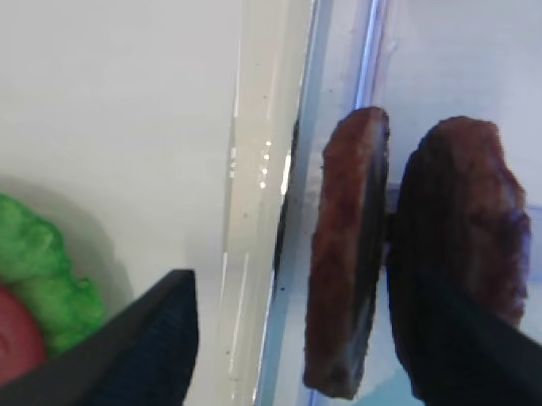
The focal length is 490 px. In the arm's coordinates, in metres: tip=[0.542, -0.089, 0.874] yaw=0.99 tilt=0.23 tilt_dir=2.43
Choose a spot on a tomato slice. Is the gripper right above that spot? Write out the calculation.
Tomato slice: at (12, 346)
Where the gripper would land: (302, 296)
Gap right in the image ~ -0.102 m
Gap up in the image ~ -0.036 m
Image right, in the arm's axes = (cos(yaw), sin(yaw)) = (cos(0.99), sin(0.99)) = (0.549, 0.836)
Image up, in the arm's axes = (-sin(yaw), cos(yaw)) = (-0.836, 0.549)
Move = gap right * image right + gap up * image up = -0.102 * (0.549, 0.836) + (-0.036) * (-0.836, 0.549) = (-0.026, -0.105) m
Target = tip + move = (0.542, -0.089) + (-0.026, -0.105) = (0.516, -0.194) m
Length of the move = sqrt((-0.026)**2 + (-0.105)**2) = 0.108 m
Lined up (within 0.02 m)? 0.108 >= 0.02, so no
